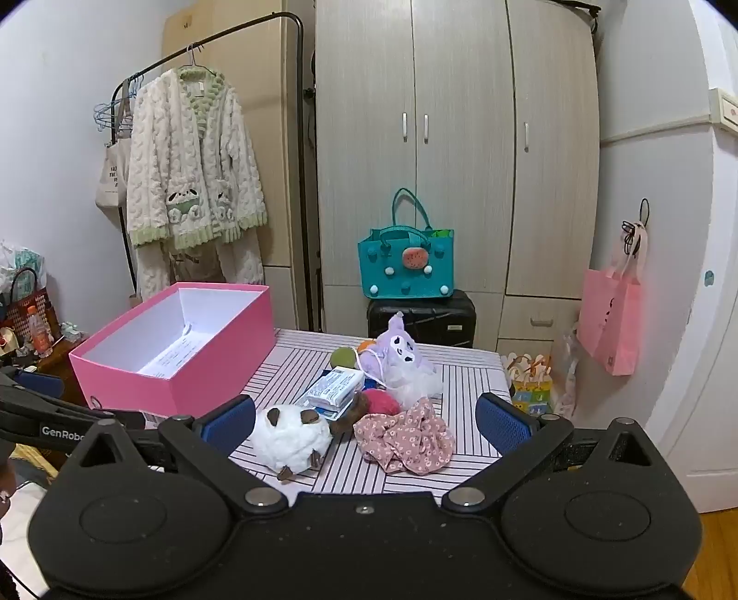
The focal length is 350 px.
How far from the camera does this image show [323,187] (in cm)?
113.3

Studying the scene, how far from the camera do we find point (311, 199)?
138.8 cm

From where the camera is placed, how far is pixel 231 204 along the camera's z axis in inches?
44.74

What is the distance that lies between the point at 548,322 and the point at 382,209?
0.756 meters

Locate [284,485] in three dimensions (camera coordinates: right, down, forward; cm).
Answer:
(-8.2, 17.0, 31.8)

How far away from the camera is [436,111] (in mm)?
963

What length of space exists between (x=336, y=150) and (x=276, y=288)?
64.9 cm

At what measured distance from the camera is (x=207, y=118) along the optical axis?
3.089ft

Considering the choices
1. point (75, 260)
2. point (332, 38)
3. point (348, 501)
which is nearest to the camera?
point (348, 501)

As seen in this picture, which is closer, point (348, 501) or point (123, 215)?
point (348, 501)

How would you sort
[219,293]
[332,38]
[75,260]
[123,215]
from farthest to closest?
1. [123,215]
2. [75,260]
3. [332,38]
4. [219,293]

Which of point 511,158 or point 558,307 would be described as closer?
point 511,158

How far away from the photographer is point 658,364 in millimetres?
595

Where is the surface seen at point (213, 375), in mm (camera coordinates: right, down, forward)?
(-189, 70, 399)

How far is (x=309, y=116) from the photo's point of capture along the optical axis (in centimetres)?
127.2

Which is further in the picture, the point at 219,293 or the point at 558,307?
the point at 558,307

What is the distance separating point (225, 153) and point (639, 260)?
1357 mm

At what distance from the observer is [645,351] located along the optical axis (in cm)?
65.9

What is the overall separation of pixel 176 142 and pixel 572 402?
165.1 centimetres

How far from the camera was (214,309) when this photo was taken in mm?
575

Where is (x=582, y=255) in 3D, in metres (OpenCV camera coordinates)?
(0.794, -0.234, 1.054)

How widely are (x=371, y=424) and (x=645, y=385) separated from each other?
2.517ft

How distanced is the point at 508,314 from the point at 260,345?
3.223 ft
